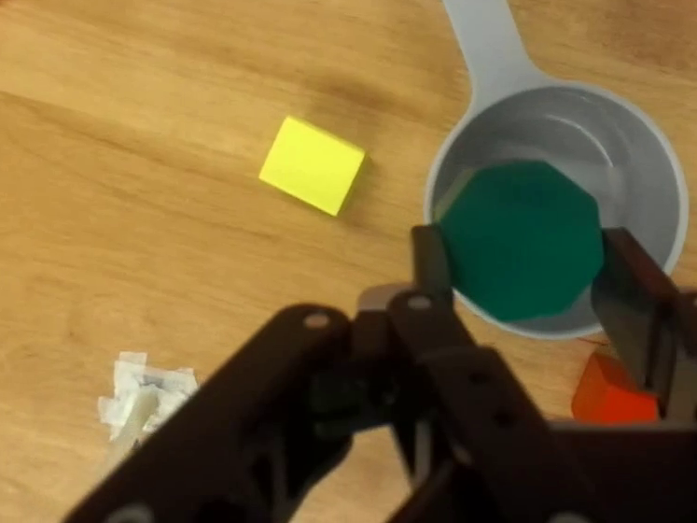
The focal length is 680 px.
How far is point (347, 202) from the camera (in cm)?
29.0
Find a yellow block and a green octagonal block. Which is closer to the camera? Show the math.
Yellow block: pixel (312, 164), depth ≈ 26.1 cm
Green octagonal block: pixel (519, 217), depth ≈ 15.8 cm
Depths: 15.8 < 26.1
Closer: green octagonal block
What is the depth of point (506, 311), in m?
0.158
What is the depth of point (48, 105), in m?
0.297
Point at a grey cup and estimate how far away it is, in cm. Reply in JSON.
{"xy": [673, 160], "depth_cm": 21.5}
